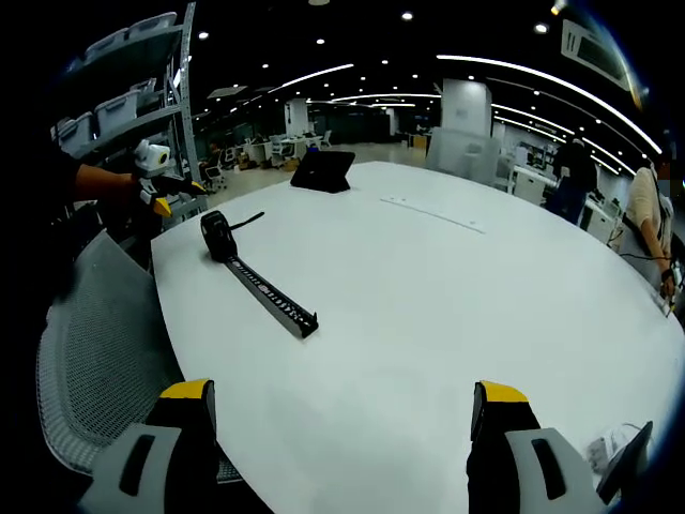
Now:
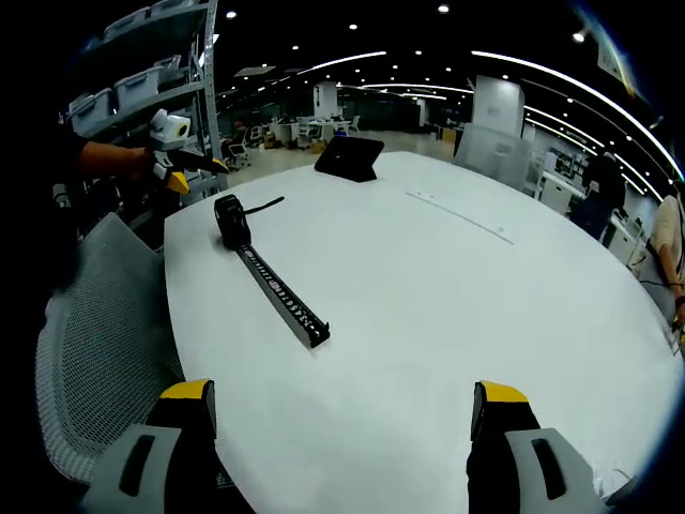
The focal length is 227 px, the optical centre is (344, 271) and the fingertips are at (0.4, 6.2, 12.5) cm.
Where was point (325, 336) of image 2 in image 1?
[314, 327]
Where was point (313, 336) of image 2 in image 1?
[303, 327]
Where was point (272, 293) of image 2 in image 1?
[261, 295]
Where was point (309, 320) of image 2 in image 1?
[298, 314]
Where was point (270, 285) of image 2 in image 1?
[259, 288]
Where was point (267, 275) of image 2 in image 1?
[255, 281]
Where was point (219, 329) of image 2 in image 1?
[214, 332]
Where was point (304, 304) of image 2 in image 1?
[292, 301]
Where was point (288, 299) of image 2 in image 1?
[277, 298]
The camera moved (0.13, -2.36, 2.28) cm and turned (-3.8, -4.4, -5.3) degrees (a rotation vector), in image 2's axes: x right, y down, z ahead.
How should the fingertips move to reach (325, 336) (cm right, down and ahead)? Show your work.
Match in image 1: (314, 327)
Lens distortion: small
Without the rotation = (314, 327) rotated by (3.8, 4.4, 5.3) degrees = (328, 309)
Parallax in y = 309 - 336 = -27 px
Pixels from centre = 309 - 271 = 38 px
Depth = (focal length * move down - pixels from centre * move ahead) / parallax = (227 * (-2.36) - 38 * 2.28) / (-27) = (-535.72 - 86.64) / (-27) = -622.36 / (-27) = 23.1 cm
Right of the camera: about -2.0 cm
Down from the camera: about 6.9 cm
From the fingertips = (right, down, depth) - fingertips = (-2.0, 6.9, 23.1) - (0.4, 6.2, 12.5) = (-2.4, 0.7, 10.6) cm
Between the fingers? no
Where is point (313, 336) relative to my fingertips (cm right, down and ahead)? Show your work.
Match in image 1: (303, 327)
Lens distortion: small
Without the rotation = (303, 327) rotated by (3.8, 4.4, 5.3) degrees = (317, 308)
Parallax in y = 308 - 336 = -28 px
Pixels from centre = 308 - 271 = 37 px
Depth = (focal length * move down - pixels from centre * move ahead) / parallax = (227 * (-2.36) - 37 * 2.28) / (-28) = (-535.72 - 84.36) / (-28) = -620.08 / (-28) = 22.1 cm
Right of the camera: about -3.2 cm
Down from the camera: about 6.6 cm
From the fingertips = (right, down, depth) - fingertips = (-3.2, 6.6, 22.1) - (0.4, 6.2, 12.5) = (-3.6, 0.4, 9.6) cm
Between the fingers? no
